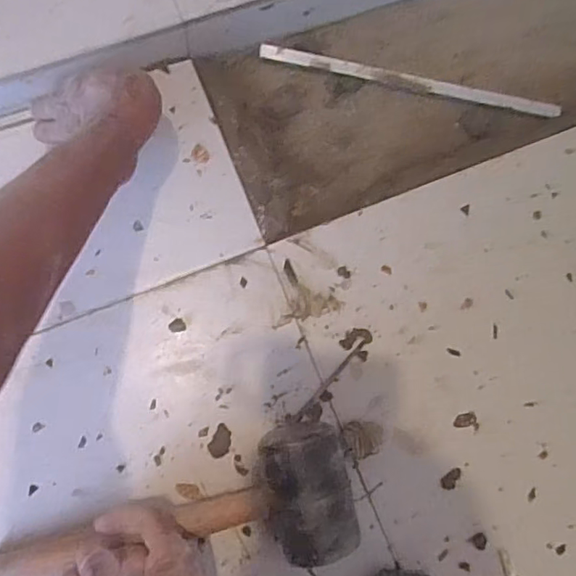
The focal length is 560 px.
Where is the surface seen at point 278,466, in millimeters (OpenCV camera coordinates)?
(-8, 139, 437)

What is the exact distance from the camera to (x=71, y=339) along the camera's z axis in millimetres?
496

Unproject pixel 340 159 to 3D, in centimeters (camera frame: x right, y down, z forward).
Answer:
(5.3, -13.0, 56.4)

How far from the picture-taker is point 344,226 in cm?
53.3

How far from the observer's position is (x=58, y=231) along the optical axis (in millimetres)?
315

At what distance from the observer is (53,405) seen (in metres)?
0.49

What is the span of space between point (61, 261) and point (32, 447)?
0.771ft

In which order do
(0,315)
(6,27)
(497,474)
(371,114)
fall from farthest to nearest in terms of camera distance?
1. (371,114)
2. (497,474)
3. (6,27)
4. (0,315)

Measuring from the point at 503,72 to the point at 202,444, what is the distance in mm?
482

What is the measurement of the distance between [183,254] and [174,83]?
167mm

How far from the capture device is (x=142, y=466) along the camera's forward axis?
48.8 centimetres

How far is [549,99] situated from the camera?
1.910 feet

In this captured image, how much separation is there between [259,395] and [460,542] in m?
0.22

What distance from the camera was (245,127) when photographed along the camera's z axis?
1.771ft

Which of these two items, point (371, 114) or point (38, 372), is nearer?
point (38, 372)

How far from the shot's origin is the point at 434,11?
1.923 feet

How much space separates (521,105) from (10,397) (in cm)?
56.3

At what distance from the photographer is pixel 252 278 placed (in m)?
0.52

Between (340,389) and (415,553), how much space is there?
0.517ft

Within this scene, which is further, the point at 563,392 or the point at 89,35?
the point at 563,392

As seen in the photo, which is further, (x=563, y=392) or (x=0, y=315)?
(x=563, y=392)

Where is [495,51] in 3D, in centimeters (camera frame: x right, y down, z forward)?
(22.0, -25.0, 59.1)

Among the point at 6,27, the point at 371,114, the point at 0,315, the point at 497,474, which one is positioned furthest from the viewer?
the point at 371,114
